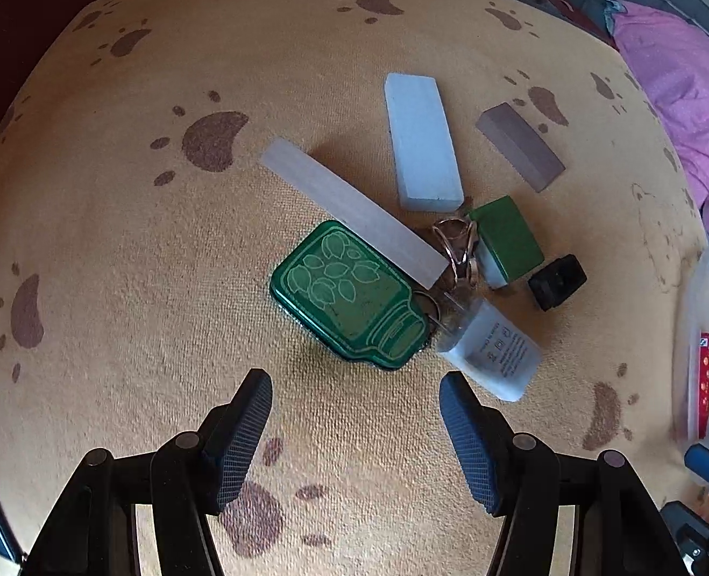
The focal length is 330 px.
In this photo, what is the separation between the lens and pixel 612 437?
151 millimetres

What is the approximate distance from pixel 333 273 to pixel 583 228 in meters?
0.171

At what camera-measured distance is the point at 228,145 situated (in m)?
0.161

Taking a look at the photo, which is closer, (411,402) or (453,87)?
(411,402)

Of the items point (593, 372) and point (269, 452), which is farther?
point (593, 372)

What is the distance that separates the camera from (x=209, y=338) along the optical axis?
13.9 cm

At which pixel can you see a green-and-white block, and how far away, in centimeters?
[507,242], 14.7 centimeters

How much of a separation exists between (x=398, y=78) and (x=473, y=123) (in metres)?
0.056

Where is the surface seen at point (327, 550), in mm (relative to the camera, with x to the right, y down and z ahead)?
(-13, 125, 122)

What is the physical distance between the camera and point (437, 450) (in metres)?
0.139

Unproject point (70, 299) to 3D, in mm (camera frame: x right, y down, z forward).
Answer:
(-154, 6, 131)

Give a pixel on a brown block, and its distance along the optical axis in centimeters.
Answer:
(520, 146), 17.0 centimeters

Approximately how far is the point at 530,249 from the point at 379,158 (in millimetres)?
92

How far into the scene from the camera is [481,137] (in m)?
0.183

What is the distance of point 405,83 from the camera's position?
168mm

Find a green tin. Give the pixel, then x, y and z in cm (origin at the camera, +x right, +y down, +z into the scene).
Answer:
(353, 296), at (0.0, 0.3, 13.1)

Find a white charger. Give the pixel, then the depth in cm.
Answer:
[493, 355], 13.2 cm

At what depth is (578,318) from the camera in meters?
0.165

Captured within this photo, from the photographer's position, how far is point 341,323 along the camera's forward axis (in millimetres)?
128

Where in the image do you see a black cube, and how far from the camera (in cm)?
(558,282), 14.3 cm

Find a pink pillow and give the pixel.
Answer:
[692, 102]

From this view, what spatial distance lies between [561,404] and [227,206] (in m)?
0.208

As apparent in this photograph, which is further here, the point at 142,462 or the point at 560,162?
the point at 560,162
